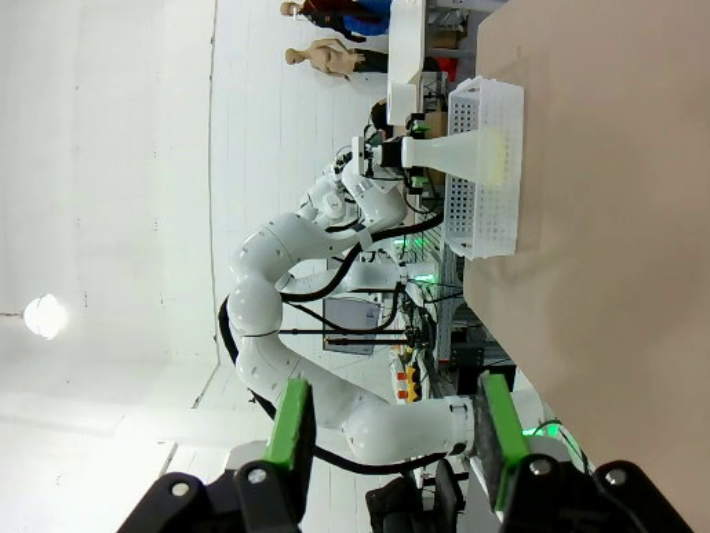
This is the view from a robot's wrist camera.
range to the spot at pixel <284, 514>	9.9cm.
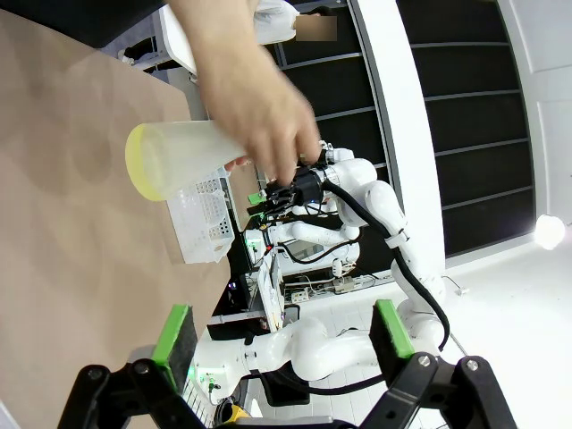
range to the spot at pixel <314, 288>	521.9cm.
